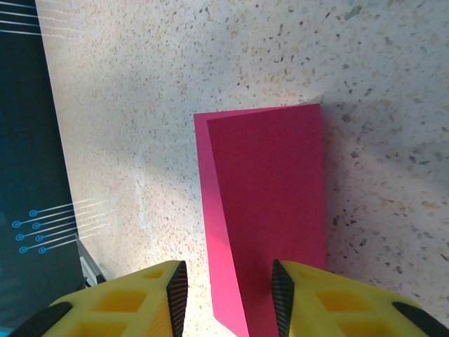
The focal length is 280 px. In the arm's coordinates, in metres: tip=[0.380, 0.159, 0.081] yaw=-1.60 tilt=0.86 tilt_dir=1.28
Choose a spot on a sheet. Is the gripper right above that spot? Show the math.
Sheet: pixel (273, 211)
Going straight down, the gripper lands at: (258, 257)
Gap right in the image ≈ -0.001 m
Gap up in the image ≈ 0.016 m
Image right, in the arm's axes = (cos(yaw), sin(yaw)) = (cos(-1.60), sin(-1.60)) = (-0.029, -1.000)
Image up, in the arm's axes = (-sin(yaw), cos(yaw)) = (1.000, -0.029)
Move = gap right × image right + gap up × image up = -0.001 × (-0.029, -1.000) + 0.016 × (1.000, -0.029) = (0.016, 0.001) m
Target = tip + move = (0.380, 0.159) + (0.016, 0.001) = (0.396, 0.160) m
Length of the move = √(0.016² + 0.001²) = 0.016 m
Lined up (within 0.02 m)? 0.016 < 0.02, so yes
